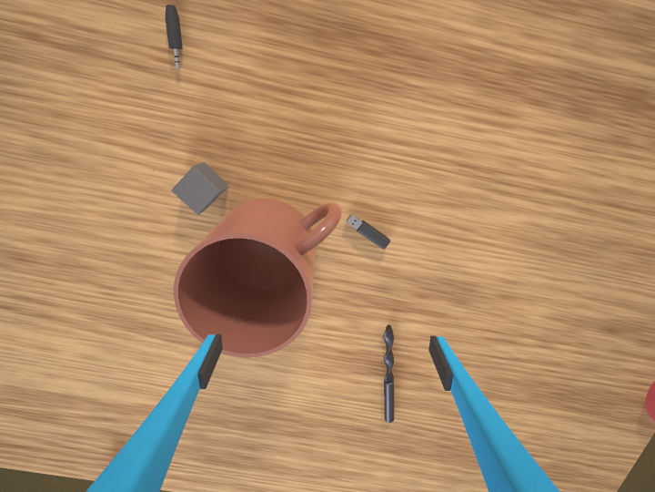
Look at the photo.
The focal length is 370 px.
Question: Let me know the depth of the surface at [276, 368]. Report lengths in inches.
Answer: Around 15.0 in.

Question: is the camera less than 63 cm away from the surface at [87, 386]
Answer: Yes

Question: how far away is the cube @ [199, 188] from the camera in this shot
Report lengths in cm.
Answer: The cube @ [199, 188] sits about 29.0 cm away.

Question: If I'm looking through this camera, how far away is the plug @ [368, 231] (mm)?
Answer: 320 mm, roughly.

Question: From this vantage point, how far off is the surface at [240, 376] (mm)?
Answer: 383 mm from the camera.

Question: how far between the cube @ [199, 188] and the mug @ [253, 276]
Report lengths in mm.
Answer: I'd say 96 mm.

